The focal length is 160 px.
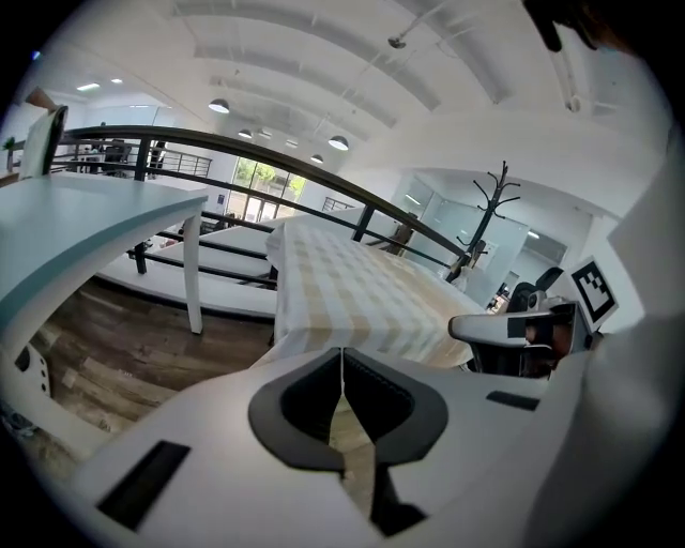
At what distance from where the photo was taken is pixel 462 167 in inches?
73.55

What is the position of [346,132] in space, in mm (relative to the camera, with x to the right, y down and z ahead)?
(140, -4660, 4393)

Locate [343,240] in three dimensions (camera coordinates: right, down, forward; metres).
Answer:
(0.004, -0.140, 0.705)

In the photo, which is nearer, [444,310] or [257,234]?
[444,310]

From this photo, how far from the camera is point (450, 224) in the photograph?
146.31 inches

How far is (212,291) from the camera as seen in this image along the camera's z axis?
0.879 m

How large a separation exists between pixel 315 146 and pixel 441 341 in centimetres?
669.6

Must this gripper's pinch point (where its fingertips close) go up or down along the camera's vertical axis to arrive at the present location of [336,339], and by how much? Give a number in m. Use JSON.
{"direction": "down", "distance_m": 0.039}

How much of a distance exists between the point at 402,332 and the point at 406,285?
0.252m

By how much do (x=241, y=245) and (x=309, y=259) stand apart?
90.1 cm

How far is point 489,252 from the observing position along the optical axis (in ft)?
9.100

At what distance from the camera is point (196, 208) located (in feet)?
1.452

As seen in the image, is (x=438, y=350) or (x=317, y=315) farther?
(x=438, y=350)

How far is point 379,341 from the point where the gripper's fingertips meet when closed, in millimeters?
161

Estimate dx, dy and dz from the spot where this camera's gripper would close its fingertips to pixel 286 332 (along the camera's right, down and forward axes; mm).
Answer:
(-75, 19, 72)

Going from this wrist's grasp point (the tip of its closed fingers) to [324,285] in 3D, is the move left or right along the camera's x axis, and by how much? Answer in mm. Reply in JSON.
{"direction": "left", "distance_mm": 39}

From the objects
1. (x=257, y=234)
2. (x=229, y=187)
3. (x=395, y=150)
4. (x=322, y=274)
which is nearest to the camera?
(x=322, y=274)

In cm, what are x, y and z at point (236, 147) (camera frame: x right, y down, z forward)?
(-48.5, -57.3, 55.1)

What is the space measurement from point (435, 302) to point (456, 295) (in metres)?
0.331

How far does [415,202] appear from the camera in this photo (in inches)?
150.19

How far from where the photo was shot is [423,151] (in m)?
2.533

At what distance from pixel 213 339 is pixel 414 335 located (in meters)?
0.985

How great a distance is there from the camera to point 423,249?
407.7 centimetres

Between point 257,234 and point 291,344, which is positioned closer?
point 291,344

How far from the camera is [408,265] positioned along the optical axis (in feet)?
2.674

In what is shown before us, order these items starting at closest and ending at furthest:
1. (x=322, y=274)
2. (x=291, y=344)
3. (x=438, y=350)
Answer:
1. (x=291, y=344)
2. (x=322, y=274)
3. (x=438, y=350)

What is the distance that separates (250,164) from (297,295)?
261.13 inches
